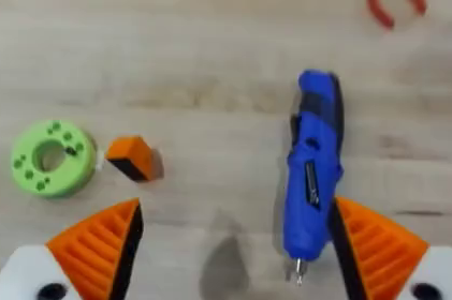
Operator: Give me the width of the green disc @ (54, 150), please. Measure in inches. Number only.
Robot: 3.6
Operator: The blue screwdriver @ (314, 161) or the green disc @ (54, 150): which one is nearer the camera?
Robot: blue screwdriver
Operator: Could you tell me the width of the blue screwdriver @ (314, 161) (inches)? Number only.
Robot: 1.9
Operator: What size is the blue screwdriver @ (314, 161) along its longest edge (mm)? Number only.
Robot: 198
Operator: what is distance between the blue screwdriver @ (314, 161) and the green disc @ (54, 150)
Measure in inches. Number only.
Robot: 11.3
